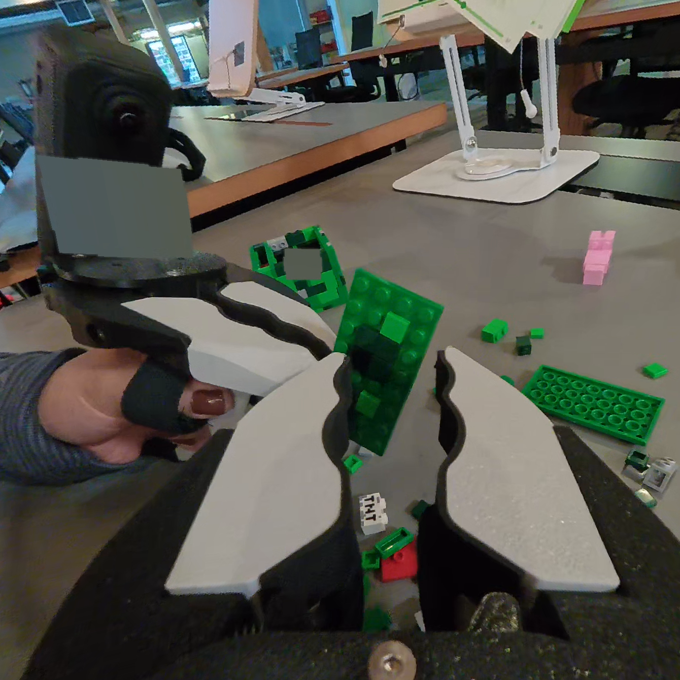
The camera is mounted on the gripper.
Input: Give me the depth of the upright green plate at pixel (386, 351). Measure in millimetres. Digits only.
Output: 138
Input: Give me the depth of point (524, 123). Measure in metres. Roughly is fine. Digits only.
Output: 2.20
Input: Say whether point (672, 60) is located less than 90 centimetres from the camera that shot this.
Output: No.
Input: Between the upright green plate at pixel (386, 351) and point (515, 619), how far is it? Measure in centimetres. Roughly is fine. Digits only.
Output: 9
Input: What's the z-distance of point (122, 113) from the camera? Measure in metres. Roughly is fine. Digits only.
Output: 0.19
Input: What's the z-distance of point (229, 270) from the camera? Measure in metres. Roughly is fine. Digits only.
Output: 0.23
